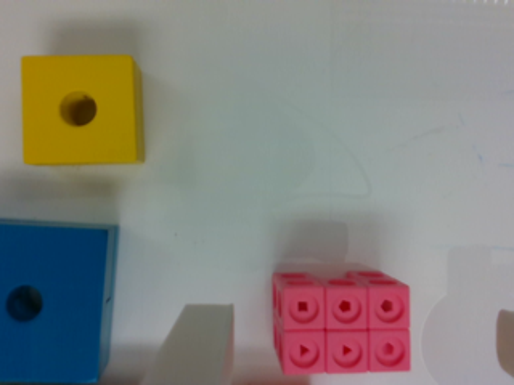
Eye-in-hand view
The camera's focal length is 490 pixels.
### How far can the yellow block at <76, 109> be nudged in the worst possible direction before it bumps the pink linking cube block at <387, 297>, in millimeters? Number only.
118

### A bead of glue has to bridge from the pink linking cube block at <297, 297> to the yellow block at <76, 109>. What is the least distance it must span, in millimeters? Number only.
87

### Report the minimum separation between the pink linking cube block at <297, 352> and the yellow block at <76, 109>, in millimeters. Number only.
101

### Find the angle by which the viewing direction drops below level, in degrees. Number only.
85

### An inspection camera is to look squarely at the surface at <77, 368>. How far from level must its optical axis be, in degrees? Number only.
88

